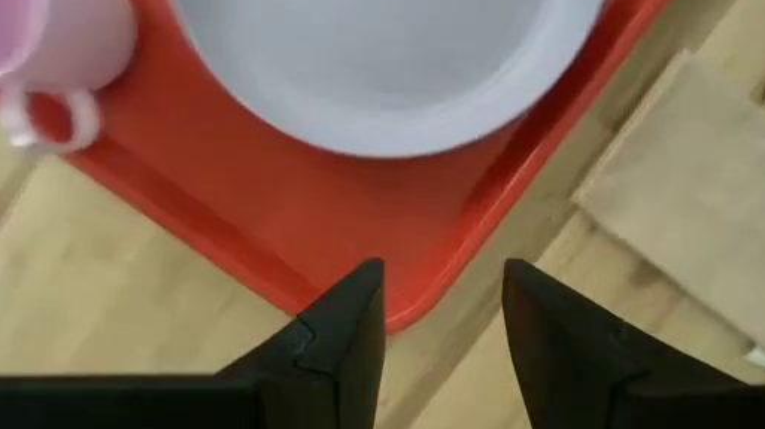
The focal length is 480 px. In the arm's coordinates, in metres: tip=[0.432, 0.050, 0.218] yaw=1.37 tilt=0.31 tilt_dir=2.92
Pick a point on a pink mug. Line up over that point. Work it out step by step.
Pink mug: at (2, 18)
Going straight down, the gripper lands at: (423, 216)
Offset right in the picture: about -0.211 m
Offset up in the picture: about 0.106 m
Picture right, in the arm's axes = (cos(yaw), sin(yaw)) = (cos(1.37), sin(1.37)) = (0.199, 0.980)
Picture up, in the arm's axes = (-sin(yaw), cos(yaw)) = (-0.980, 0.199)
Move = offset right * picture right + offset up * picture up = -0.211 * (0.199, 0.980) + 0.106 * (-0.980, 0.199) = (-0.146, -0.186) m
New position = tip + move = (0.432, 0.050) + (-0.146, -0.186) = (0.286, -0.136) m
Distance to move = sqrt((-0.146)^2 + (-0.186)^2) = 0.236 m
Lined up already (within 0.02 m)? 0.236 >= 0.02, so no
